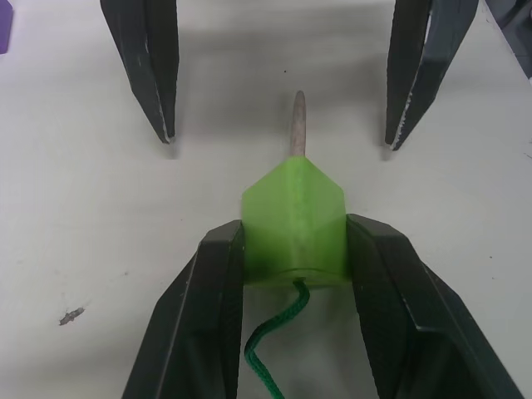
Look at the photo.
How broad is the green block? 29 millimetres
